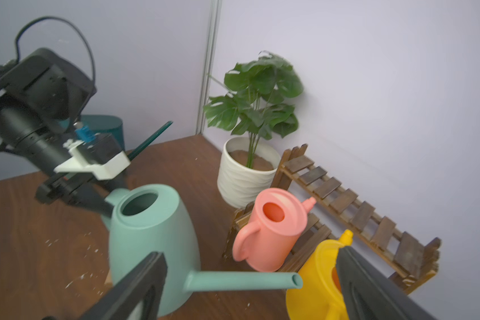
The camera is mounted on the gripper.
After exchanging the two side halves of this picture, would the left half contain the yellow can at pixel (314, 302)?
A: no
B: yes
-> B
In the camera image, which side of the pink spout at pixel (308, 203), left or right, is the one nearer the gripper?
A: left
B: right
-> A
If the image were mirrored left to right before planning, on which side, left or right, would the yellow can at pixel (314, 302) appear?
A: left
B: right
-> A
